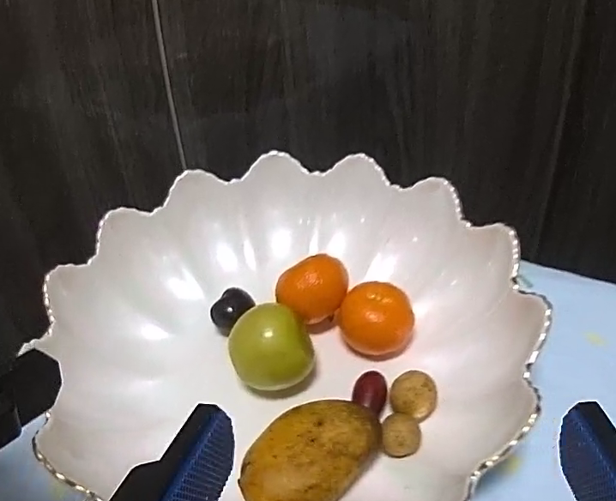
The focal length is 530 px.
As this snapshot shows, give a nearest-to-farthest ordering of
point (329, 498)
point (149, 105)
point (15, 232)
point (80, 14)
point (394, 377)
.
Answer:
1. point (329, 498)
2. point (394, 377)
3. point (80, 14)
4. point (149, 105)
5. point (15, 232)

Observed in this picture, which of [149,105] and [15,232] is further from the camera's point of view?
[15,232]

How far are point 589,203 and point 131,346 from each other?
52.0 cm

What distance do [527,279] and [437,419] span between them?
0.145 m

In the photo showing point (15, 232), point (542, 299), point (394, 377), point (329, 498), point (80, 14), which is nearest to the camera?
point (329, 498)

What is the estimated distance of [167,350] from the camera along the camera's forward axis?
32.7 centimetres

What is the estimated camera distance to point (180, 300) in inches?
13.86

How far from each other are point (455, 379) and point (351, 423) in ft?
0.241

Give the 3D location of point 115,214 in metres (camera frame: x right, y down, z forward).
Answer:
(-0.130, -0.024, 0.338)

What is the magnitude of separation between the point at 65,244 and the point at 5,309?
12.8 cm

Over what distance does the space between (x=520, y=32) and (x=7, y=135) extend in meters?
0.524

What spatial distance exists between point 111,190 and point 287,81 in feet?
0.667

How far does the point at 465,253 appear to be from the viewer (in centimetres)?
31.3

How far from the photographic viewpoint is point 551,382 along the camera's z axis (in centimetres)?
28.7

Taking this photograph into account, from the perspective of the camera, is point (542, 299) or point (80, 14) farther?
point (80, 14)

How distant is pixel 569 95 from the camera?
1.818ft

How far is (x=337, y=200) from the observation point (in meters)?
0.368

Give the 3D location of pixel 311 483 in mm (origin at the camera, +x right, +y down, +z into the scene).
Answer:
(-1, 103, 220)

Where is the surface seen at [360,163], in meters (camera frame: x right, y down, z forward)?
(0.036, -0.061, 0.363)

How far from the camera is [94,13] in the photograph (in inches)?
15.54

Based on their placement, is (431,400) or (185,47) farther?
(185,47)

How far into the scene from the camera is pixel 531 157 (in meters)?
0.602

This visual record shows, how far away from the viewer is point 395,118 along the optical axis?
0.530 meters
